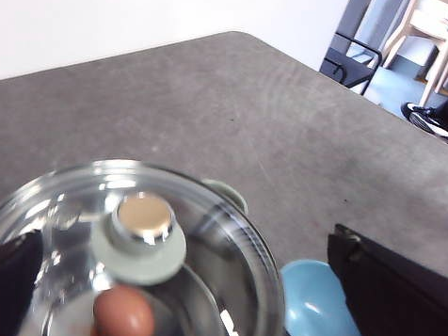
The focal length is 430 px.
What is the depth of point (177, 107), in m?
0.781
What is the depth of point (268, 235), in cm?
57.7
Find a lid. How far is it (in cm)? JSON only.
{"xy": [137, 224], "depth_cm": 29.8}
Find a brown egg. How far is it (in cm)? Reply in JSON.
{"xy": [122, 313], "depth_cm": 36.2}
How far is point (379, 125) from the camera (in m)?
0.873
